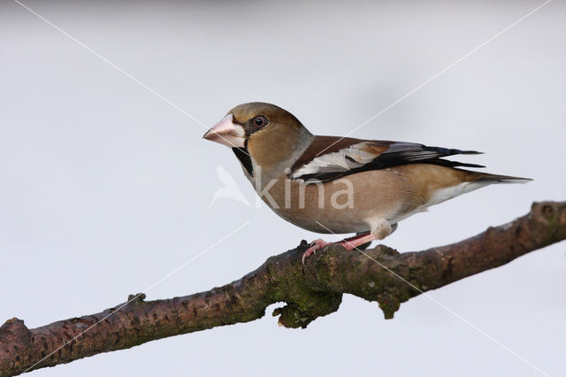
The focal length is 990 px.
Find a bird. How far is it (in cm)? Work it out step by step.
Position in the image: (341, 173)
Opposite edges: (203, 136), (527, 181)
Apparent span = √((527 - 203)² + (181 - 136)²) = 327 px
Physical span ≈ 16.5 cm
Distance = focal length · physical span / apparent span = 990 · 16.5 / 327 = 50.0 cm
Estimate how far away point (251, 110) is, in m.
0.511
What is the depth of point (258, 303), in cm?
47.5
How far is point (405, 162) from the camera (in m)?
0.500
